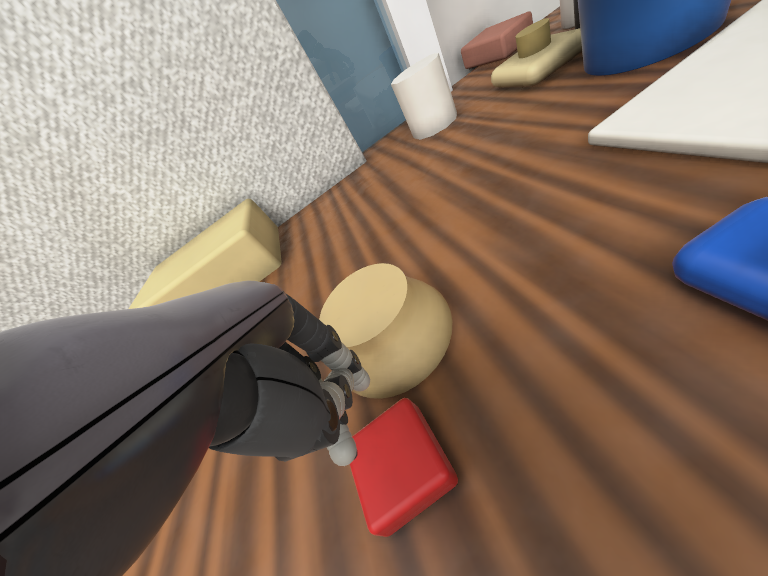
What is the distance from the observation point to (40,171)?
1.612 ft

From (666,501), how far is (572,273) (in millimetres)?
151

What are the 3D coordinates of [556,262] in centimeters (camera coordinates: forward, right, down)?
(24.3, 15.1, -2.2)

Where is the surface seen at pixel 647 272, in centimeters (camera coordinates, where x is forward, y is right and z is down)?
(20.2, 19.1, -1.1)

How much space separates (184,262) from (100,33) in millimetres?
366

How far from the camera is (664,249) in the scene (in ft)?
0.676

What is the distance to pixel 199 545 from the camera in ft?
0.778

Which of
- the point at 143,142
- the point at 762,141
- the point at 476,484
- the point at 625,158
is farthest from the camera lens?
the point at 143,142

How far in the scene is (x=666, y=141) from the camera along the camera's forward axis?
251 mm

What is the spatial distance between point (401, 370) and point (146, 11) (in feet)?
2.190

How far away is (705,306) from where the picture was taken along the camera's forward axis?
0.173 metres

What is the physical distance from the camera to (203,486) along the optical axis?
0.276 metres

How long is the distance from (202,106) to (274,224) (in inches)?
9.81

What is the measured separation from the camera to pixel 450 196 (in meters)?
0.392

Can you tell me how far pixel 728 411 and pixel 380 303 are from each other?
0.207 meters

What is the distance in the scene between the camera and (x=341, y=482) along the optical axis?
0.213m

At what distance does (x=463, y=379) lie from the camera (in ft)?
0.713

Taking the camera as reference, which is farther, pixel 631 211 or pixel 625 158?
pixel 625 158

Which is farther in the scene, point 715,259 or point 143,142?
point 143,142

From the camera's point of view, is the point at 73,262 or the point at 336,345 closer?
the point at 336,345

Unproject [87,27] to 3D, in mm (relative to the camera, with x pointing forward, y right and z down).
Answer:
(426, -454, -399)

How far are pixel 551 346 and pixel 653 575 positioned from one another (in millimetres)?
115

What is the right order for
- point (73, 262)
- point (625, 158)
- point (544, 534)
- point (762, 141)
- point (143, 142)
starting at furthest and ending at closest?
point (73, 262) > point (143, 142) > point (625, 158) > point (762, 141) > point (544, 534)
